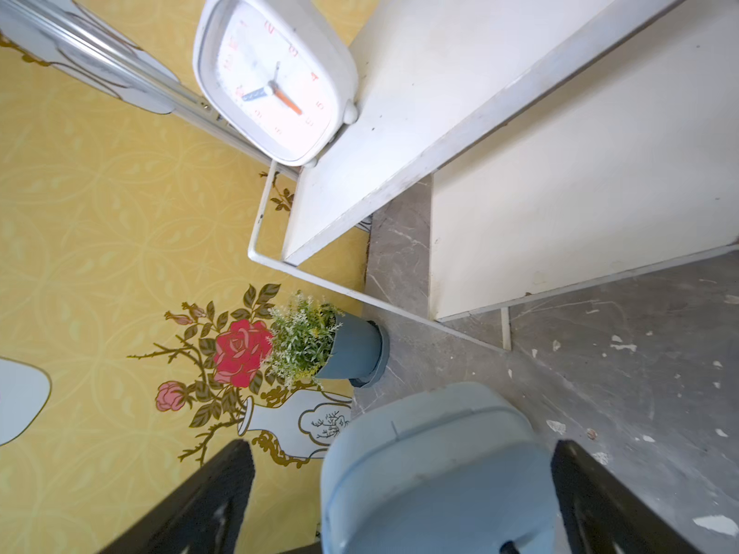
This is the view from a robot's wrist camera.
Operator: Please state the horizontal and vertical adjustment that aligns the gripper's axis with the clock at (276,74). Give it in cm.
Robot: 7.8 centimeters left and 10.8 centimeters up
Operator: Going 41 centimeters along the direction the fingers point: short of the clock at (276,74) still?
Robot: No
